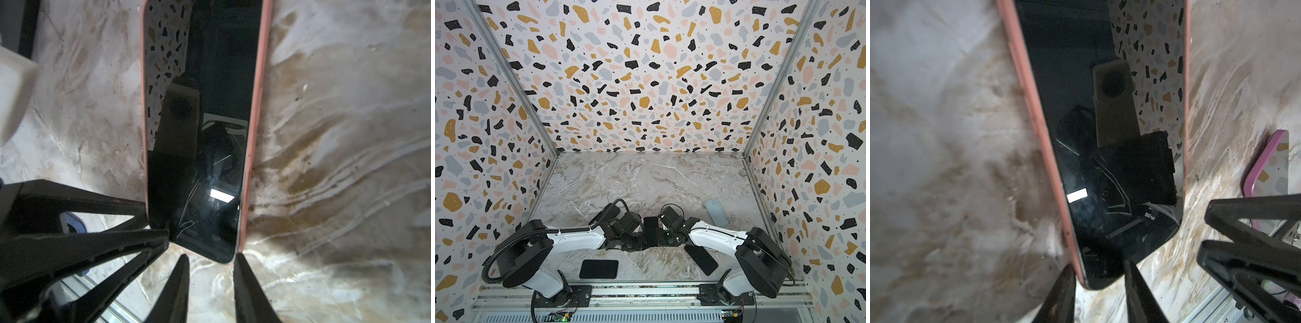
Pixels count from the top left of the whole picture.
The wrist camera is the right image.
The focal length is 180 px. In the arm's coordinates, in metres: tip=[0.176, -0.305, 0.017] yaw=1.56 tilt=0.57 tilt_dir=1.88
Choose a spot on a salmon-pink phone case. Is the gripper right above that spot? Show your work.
Salmon-pink phone case: at (1031, 106)
Where the gripper would land: (1098, 276)
Gap right in the picture ≈ -0.025 m
Gap up in the picture ≈ 0.078 m
Picture right, in the arm's axes = (cos(yaw), sin(yaw)) = (cos(1.56), sin(1.56)) = (0.011, 1.000)
Picture up, in the arm's axes = (-sin(yaw), cos(yaw)) = (-1.000, 0.011)
Move = gap right × picture right + gap up × picture up = -0.025 × (0.011, 1.000) + 0.078 × (-1.000, 0.011) = (-0.078, -0.024) m
Goal = tip + move = (0.176, -0.305) + (-0.078, -0.024) = (0.098, -0.329) m
Distance to move = √((-0.078)² + (-0.024)²) = 0.082 m
Lined up (within 0.02 m)? 0.082 ≥ 0.02, so no
